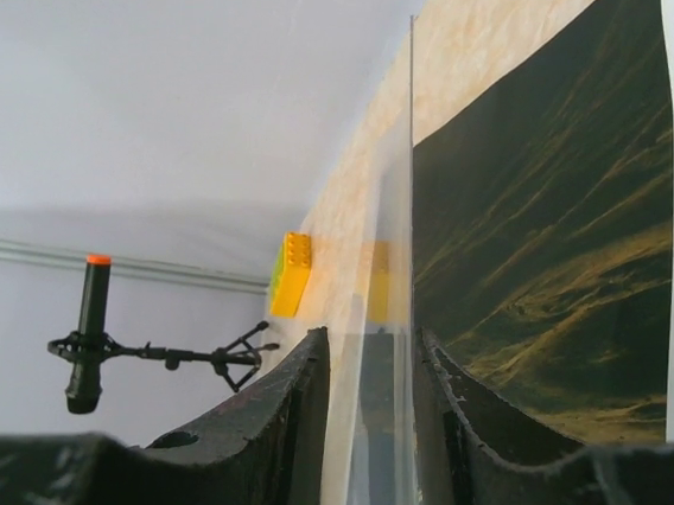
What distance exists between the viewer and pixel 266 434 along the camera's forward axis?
75 mm

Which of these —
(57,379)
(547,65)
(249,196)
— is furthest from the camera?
(57,379)

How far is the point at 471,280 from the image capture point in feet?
0.79

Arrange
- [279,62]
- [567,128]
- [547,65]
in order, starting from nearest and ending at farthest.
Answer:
[567,128] < [547,65] < [279,62]

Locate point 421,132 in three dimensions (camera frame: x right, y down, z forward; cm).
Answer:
(5.8, -8.2, 34.8)

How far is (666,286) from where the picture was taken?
13.2 centimetres

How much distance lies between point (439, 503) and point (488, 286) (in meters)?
0.15

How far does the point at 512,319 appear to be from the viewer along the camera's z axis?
0.20 meters

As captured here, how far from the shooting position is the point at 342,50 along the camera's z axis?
1.598ft

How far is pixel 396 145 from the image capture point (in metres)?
0.39

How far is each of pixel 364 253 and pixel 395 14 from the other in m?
0.21

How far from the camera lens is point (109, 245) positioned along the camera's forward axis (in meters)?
1.00

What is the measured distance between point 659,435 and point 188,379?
995 mm

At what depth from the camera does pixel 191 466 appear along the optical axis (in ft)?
0.13

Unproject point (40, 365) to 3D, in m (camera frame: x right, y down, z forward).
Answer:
(-0.532, 0.206, 0.968)

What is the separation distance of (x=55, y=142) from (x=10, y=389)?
19.82 inches

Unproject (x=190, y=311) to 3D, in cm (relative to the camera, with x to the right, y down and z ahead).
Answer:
(-29.6, 12.1, 107.4)

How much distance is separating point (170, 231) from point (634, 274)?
2.852ft

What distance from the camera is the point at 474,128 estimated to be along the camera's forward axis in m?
0.26

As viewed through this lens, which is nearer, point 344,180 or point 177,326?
point 344,180

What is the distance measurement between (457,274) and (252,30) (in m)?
0.34

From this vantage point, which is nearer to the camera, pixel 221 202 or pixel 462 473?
pixel 462 473

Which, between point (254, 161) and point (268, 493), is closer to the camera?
point (268, 493)
